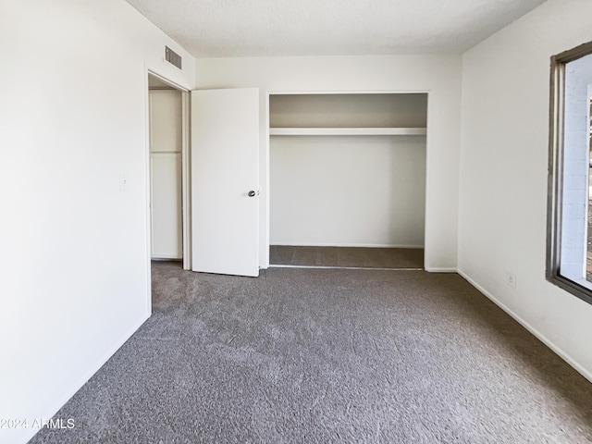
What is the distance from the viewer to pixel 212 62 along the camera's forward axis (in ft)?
13.9

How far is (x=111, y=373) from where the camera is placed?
2191 mm

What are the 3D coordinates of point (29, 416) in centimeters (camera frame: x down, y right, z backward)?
(89, -122, -168)

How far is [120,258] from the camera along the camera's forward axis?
8.42 ft

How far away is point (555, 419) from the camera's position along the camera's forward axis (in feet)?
5.83

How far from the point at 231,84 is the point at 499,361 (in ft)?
12.2

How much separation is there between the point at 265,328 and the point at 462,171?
2823mm

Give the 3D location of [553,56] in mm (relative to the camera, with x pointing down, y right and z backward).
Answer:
(-1132, 1766, -2516)

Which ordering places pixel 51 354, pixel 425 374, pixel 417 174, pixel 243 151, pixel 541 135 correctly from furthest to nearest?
1. pixel 417 174
2. pixel 243 151
3. pixel 541 135
4. pixel 425 374
5. pixel 51 354

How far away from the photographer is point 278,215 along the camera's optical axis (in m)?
5.82

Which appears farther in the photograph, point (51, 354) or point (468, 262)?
point (468, 262)

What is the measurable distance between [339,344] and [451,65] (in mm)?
3322

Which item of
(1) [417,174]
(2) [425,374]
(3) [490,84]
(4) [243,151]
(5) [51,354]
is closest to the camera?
(5) [51,354]

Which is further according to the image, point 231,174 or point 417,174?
point 417,174

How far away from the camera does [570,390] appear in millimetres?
2008

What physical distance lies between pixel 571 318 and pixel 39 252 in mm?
3060

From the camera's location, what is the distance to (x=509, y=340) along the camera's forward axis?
259 cm

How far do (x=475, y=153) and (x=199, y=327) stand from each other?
3149 millimetres

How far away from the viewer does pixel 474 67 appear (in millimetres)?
3770

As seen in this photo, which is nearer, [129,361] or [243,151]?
[129,361]

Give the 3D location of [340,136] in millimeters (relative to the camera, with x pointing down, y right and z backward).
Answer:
(-1282, 672, -5496)

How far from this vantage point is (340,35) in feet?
11.2

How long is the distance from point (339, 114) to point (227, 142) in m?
2.10
